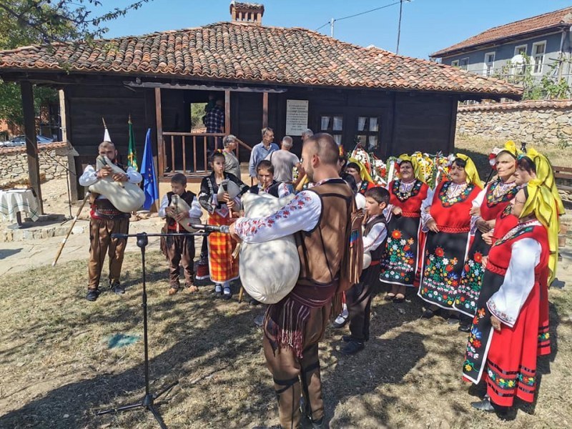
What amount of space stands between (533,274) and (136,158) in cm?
959

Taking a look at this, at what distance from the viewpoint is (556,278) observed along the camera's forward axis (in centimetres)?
615

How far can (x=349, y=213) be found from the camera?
237 cm

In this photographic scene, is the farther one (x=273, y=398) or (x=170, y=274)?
(x=170, y=274)

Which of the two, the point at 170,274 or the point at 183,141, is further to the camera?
the point at 183,141

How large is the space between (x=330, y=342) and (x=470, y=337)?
1.38 metres

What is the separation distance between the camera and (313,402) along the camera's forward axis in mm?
2744

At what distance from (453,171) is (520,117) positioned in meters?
16.0

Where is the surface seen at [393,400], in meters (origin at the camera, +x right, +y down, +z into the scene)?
(0.86, 1.48, 3.26)

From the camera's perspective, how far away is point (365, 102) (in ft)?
38.8

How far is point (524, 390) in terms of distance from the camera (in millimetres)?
2963

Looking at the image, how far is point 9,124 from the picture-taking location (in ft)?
85.1

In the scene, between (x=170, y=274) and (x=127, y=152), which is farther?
(x=127, y=152)

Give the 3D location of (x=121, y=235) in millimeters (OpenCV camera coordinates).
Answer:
(-1112, 142, 2756)

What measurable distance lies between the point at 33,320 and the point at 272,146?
5232 mm

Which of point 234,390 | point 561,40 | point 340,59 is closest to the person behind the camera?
point 234,390

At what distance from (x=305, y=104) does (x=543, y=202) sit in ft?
30.1

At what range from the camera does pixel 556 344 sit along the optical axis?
416 centimetres

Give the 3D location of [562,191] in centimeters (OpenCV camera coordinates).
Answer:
(787, -66, 1164)

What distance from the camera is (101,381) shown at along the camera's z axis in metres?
3.39

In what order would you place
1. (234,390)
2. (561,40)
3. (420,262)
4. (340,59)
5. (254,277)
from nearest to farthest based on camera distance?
1. (254,277)
2. (234,390)
3. (420,262)
4. (340,59)
5. (561,40)

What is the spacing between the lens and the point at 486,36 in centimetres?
2834

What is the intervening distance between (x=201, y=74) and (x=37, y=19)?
588cm
